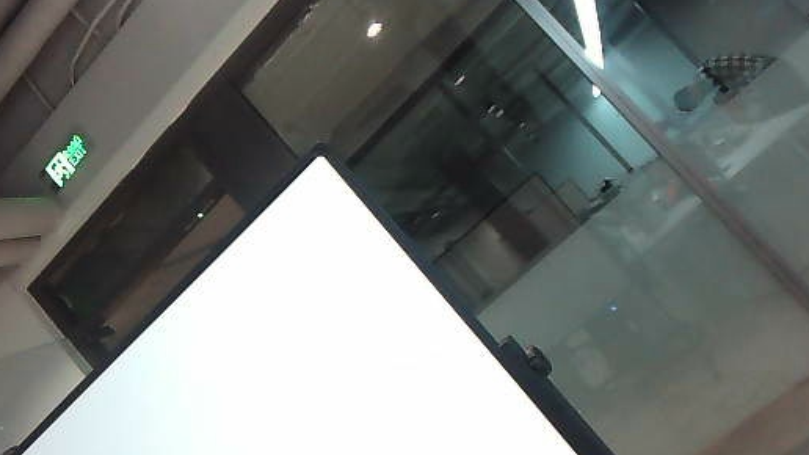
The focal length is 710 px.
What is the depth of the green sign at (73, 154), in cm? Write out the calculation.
True span ≈ 22.6 cm
Edges: (52, 178), (86, 141)
Span in the image = √((86 − 52)² + (178 − 141)²) = 50 px
Distance = focal length × true span ÷ span in the image = 710 × 22.6 ÷ 50 = 320.9 cm
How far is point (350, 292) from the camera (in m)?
1.083
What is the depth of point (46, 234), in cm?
308.2
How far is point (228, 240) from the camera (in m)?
1.157
